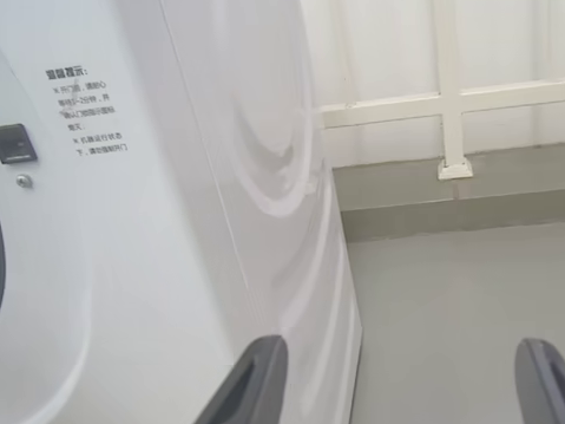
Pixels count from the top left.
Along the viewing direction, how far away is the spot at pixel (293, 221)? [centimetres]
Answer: 57.4 centimetres
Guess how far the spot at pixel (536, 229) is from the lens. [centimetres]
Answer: 111.2 centimetres
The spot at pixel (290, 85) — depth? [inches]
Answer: 24.9 inches
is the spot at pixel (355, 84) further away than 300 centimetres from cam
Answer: No
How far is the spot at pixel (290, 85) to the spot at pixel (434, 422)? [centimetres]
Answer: 44.0 centimetres
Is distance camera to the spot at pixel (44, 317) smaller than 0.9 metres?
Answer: Yes
